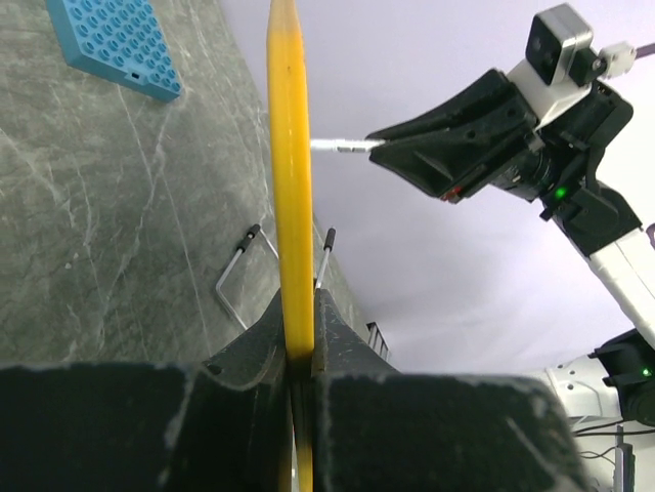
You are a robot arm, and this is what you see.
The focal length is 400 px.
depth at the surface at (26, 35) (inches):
12.1
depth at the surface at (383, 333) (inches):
34.7
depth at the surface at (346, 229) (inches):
32.2
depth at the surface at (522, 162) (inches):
13.8
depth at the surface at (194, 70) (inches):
21.2
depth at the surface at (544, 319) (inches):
31.3
